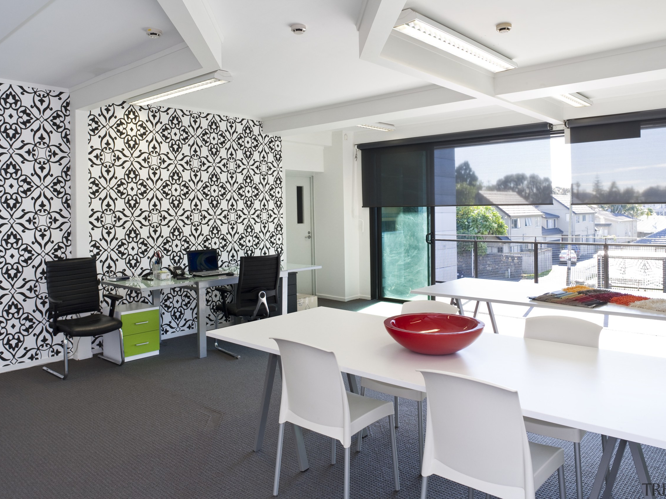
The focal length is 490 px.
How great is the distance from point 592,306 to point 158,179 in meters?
4.41

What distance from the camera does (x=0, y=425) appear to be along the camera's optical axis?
337 centimetres

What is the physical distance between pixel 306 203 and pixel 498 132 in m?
3.14

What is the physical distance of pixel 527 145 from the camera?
609 cm

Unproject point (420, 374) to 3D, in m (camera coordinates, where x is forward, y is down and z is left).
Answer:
(2.08, 0.53, -0.37)

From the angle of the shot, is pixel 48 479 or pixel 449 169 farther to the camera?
pixel 449 169

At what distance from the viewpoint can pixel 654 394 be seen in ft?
6.01

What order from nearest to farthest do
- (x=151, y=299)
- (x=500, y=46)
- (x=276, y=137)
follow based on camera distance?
1. (x=500, y=46)
2. (x=151, y=299)
3. (x=276, y=137)

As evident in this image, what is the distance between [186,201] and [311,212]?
104 inches

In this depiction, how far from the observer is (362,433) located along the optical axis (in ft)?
10.3

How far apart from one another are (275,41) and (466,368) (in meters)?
2.63

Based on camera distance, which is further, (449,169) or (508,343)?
(449,169)

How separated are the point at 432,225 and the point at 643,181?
2642 millimetres

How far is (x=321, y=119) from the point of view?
18.9 feet

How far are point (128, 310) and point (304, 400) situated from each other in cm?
314

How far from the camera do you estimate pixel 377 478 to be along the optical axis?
8.73 feet

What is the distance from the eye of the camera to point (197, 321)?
494 centimetres

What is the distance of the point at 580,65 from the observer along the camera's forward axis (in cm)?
393

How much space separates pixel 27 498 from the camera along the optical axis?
2487 millimetres

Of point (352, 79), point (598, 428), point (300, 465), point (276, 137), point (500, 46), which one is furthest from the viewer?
point (276, 137)

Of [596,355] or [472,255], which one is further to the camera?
[472,255]

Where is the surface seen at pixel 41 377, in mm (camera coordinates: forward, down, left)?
(4377, 1138, 2592)

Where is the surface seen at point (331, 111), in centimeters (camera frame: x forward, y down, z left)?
(566, -158, 2)
